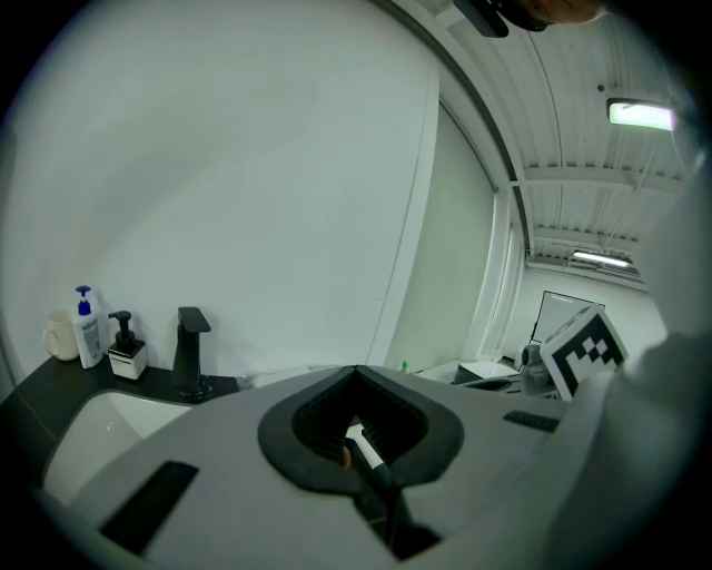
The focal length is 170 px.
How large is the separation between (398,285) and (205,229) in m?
0.56

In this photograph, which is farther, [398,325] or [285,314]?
[398,325]

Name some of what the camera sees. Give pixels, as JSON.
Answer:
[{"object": "faucet", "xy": [191, 351]}]

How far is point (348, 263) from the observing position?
1.493 ft

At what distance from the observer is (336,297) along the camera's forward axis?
0.46m

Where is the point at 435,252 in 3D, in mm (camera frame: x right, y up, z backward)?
(451, 187, -889)

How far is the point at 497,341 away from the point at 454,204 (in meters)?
2.29

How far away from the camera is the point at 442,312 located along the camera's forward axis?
1070 mm

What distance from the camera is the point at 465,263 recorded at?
1170 mm

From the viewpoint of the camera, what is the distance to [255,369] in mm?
368

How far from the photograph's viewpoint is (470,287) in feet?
4.29

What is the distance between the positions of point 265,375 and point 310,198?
454mm

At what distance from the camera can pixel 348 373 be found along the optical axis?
0.319 feet

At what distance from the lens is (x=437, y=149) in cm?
78.4

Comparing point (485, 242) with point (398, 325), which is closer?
point (398, 325)

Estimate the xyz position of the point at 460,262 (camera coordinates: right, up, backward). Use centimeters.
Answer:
(75.8, 16.7, -110.3)

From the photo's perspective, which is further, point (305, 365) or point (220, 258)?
point (305, 365)

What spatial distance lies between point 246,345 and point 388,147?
0.70 meters
